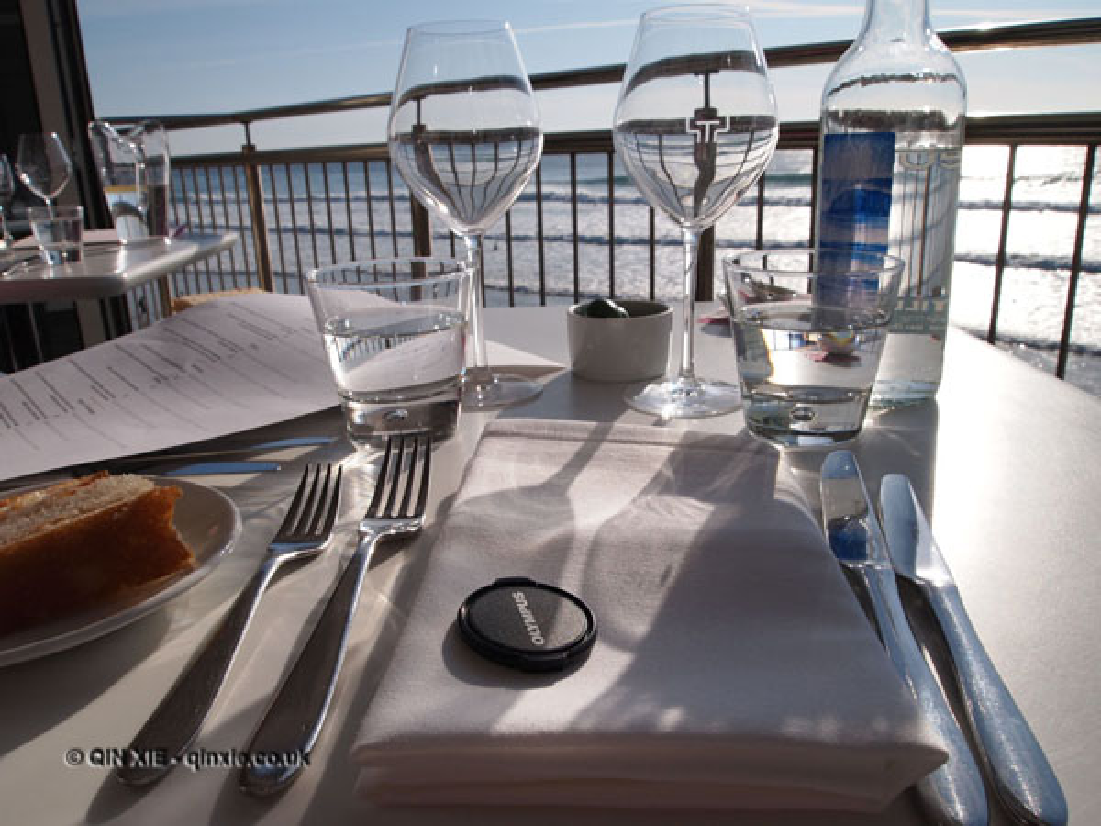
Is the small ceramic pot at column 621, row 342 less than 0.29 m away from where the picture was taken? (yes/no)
No.
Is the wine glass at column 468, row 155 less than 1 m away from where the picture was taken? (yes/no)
Yes.
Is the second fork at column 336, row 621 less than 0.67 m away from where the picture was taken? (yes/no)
Yes.
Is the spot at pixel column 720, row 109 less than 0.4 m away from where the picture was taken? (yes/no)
No.
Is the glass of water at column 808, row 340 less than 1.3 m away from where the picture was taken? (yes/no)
Yes.
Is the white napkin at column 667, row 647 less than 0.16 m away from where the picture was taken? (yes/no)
No.
